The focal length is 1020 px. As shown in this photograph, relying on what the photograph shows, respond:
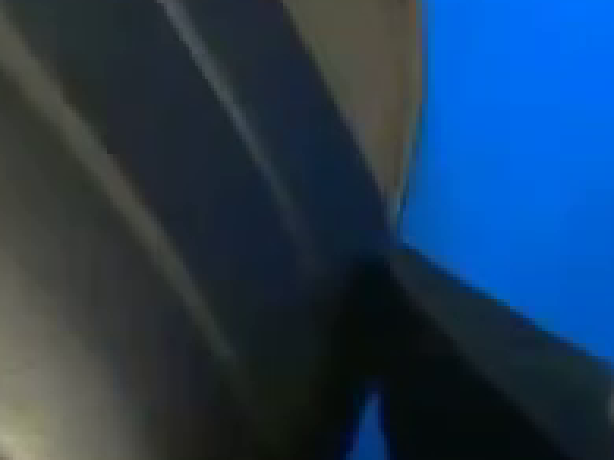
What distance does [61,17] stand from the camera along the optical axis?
84 millimetres

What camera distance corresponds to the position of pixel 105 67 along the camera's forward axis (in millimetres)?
86

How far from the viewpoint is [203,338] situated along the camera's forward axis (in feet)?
0.274

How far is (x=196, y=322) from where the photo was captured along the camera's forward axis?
0.084m

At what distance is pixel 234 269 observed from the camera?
9.0 centimetres

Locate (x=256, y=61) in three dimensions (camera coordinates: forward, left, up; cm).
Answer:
(10.4, 0.5, 1.7)

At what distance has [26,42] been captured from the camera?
0.261 feet

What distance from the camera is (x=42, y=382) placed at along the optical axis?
7.0 cm

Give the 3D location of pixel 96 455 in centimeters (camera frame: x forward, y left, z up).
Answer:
(6.7, 1.4, -1.5)

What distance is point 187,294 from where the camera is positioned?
84 millimetres

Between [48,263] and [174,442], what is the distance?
0.016 metres

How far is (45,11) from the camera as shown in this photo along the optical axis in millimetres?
82

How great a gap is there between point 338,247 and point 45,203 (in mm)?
38

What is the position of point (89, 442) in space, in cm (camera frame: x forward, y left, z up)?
(6.7, 1.4, -1.4)
